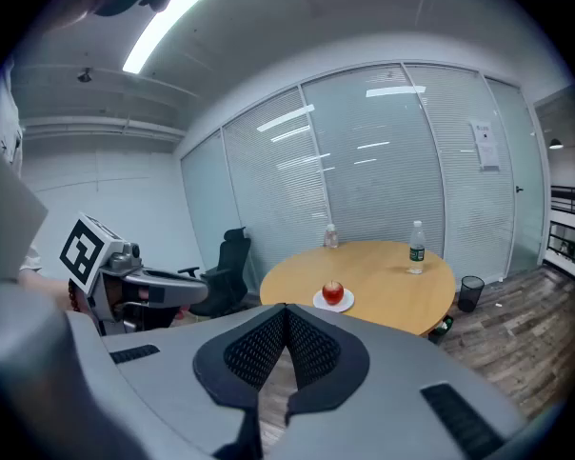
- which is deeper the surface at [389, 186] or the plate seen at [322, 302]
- The farther one is the surface at [389, 186].
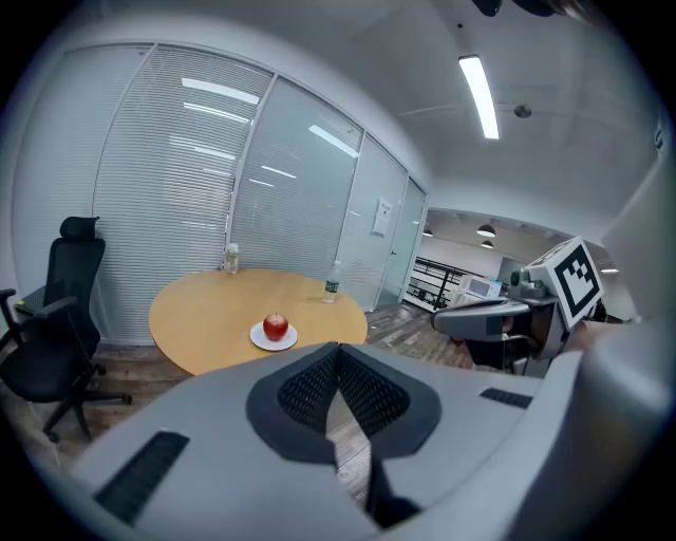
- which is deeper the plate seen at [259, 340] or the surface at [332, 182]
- The farther one is the surface at [332, 182].
